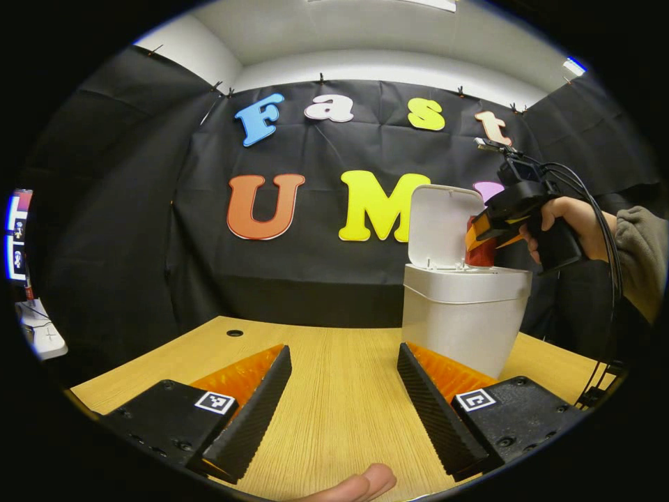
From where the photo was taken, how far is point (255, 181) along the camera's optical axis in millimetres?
747

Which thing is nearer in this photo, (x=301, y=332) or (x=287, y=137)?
(x=301, y=332)

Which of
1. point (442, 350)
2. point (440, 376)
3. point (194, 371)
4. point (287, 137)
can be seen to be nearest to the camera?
point (440, 376)

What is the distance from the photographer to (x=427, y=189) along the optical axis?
0.398 metres

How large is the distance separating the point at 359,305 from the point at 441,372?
633 mm

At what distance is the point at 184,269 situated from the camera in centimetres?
69.4

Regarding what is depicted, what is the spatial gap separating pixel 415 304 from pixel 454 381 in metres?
0.248

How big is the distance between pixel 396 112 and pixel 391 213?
56.7 cm

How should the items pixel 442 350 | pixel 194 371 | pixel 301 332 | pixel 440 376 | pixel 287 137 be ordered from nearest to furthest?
pixel 440 376, pixel 442 350, pixel 194 371, pixel 301 332, pixel 287 137

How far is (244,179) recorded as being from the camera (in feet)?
2.444

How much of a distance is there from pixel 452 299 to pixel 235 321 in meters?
0.673

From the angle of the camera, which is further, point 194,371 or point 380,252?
point 380,252

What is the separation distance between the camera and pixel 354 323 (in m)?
0.715

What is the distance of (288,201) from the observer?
0.748 meters

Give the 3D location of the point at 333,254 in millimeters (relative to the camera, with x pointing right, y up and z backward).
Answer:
(-4, -14, -736)

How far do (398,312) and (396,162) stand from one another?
63.6 cm

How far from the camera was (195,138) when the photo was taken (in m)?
0.731

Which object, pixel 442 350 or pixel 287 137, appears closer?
pixel 442 350

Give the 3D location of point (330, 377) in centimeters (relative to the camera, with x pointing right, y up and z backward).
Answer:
(-1.1, -28.2, -37.3)

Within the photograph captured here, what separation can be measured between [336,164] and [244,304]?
25.71 inches

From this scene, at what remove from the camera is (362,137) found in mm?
774

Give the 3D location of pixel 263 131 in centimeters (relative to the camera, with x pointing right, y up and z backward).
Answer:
(-30.1, 55.9, -76.2)

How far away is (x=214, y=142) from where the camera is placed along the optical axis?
0.741m
